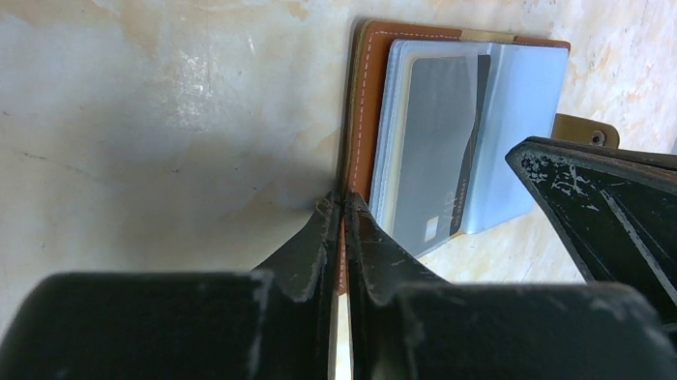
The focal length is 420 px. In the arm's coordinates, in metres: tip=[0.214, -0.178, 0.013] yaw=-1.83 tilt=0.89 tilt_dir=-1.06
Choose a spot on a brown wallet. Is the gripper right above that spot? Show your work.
Brown wallet: at (574, 129)
Spot straight below the gripper: (333, 198)
Offset right in the image ~ 0.167 m
Offset up in the image ~ 0.002 m
Image right, in the arm's axes = (cos(yaw), sin(yaw)) = (cos(-1.83), sin(-1.83)) = (-0.256, -0.967)
Image up, in the arm's axes = (-sin(yaw), cos(yaw)) = (0.967, -0.256)
Move = offset right * image right + offset up * image up = 0.167 * (-0.256, -0.967) + 0.002 * (0.967, -0.256) = (-0.041, -0.162) m
Goal = tip + move = (0.214, -0.178) + (-0.041, -0.162) = (0.173, -0.340) m
Length of the move = sqrt((-0.041)**2 + (-0.162)**2) = 0.167 m
Lined up (within 0.02 m)? 0.167 >= 0.02, so no
